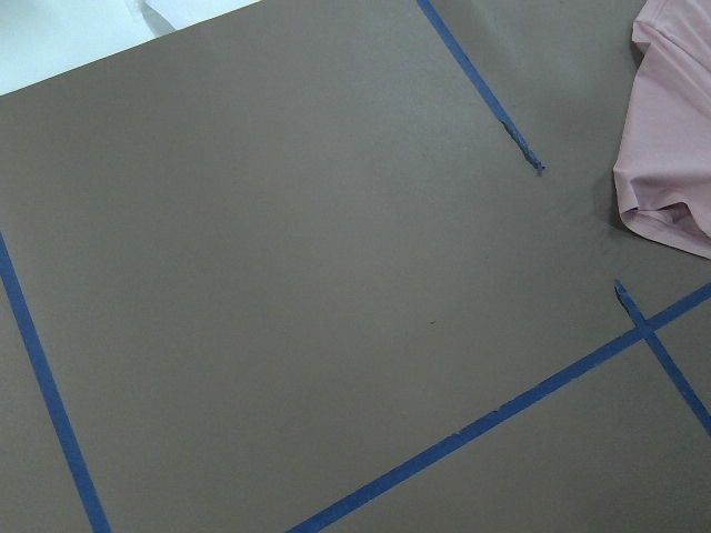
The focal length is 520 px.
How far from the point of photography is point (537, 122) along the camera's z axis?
0.444 metres

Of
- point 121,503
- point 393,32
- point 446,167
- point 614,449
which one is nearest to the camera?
point 121,503

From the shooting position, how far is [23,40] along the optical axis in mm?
544

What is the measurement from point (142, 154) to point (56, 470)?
235mm

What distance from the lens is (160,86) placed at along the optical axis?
1.402ft

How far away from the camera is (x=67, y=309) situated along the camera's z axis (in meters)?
0.369

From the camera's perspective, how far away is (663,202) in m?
0.430

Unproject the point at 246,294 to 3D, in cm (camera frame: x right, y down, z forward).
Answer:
(-8.1, 1.9, 38.2)

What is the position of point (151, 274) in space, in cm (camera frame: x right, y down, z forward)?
(-15.1, 0.4, 38.1)

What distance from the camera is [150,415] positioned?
353mm

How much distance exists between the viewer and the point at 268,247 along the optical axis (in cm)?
39.4

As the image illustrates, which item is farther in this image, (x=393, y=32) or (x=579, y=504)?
(x=393, y=32)

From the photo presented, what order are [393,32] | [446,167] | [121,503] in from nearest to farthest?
[121,503], [446,167], [393,32]

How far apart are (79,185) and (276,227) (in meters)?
0.154

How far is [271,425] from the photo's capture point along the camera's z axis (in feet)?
1.170

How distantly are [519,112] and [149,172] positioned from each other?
311 mm

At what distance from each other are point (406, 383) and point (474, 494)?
0.285 ft

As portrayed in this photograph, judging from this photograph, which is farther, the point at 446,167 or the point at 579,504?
the point at 446,167

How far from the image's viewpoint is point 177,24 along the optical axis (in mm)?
542

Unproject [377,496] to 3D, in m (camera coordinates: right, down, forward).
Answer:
(0.014, 0.153, 0.348)

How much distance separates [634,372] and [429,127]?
0.251 metres

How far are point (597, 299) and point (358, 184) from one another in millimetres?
207
